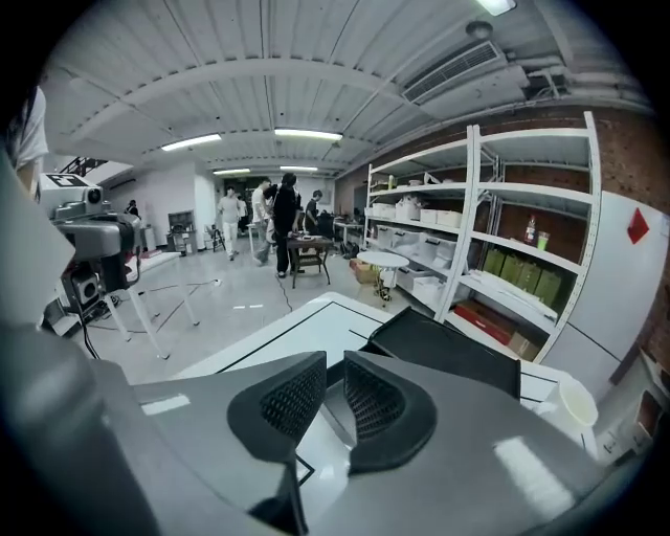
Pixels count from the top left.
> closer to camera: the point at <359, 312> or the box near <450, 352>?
The box near <450, 352>
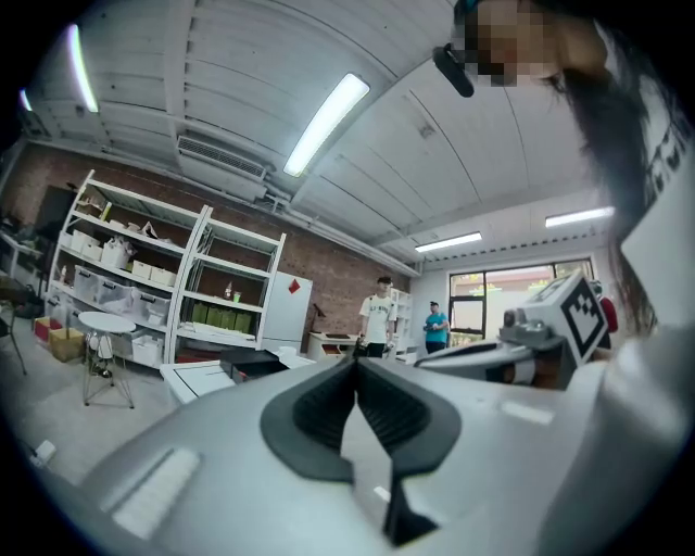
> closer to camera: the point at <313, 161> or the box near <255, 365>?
The box near <255, 365>
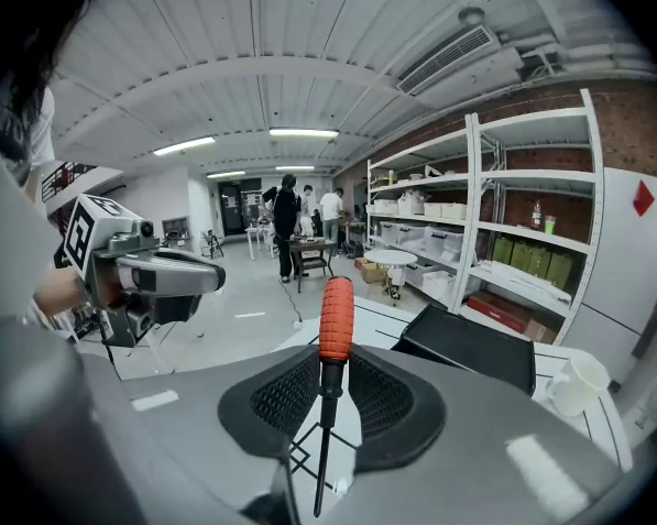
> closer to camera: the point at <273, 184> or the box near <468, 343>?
The box near <468, 343>
